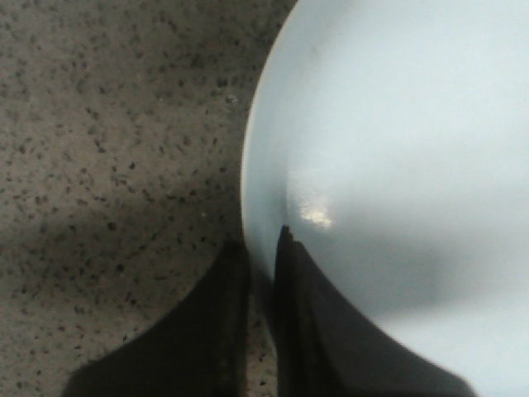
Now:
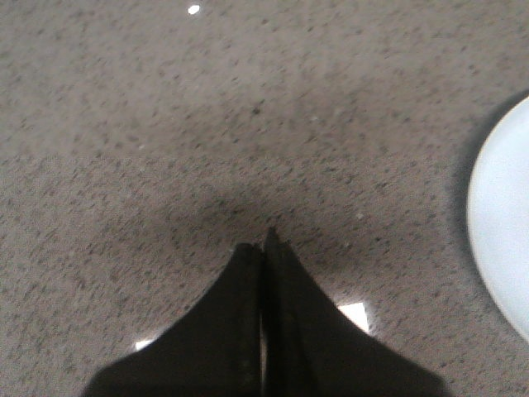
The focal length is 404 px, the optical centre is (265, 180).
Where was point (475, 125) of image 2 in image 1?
out of view
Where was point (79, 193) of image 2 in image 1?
out of view
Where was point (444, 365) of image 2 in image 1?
out of view
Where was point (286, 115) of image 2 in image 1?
out of view
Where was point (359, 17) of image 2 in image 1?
out of view
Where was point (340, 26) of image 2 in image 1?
out of view
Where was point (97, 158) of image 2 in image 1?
out of view
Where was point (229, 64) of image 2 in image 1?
out of view
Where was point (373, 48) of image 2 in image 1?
out of view
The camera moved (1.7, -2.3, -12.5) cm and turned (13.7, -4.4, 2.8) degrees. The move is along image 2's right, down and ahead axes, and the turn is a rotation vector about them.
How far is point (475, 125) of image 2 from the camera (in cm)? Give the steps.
In image 1: out of view, so can't triangulate
Depth ≈ 26.2 cm
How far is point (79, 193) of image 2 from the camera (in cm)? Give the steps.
In image 1: out of view, so can't triangulate
Depth ≈ 25.8 cm
